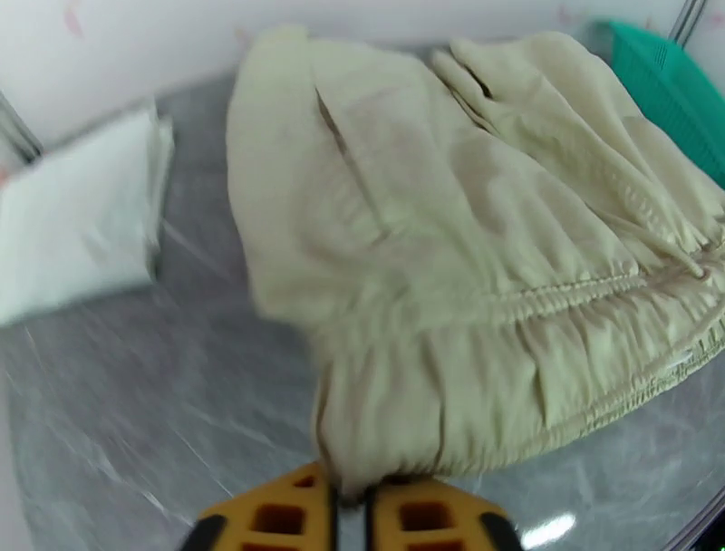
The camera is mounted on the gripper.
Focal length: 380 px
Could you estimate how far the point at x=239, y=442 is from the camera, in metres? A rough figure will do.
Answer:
0.27
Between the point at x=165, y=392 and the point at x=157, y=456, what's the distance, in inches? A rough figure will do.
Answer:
2
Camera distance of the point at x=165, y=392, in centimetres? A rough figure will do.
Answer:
29
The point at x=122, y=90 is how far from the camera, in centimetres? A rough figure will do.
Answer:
40
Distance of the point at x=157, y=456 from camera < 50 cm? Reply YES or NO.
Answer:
YES.
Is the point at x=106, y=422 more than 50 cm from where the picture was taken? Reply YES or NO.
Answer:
NO.
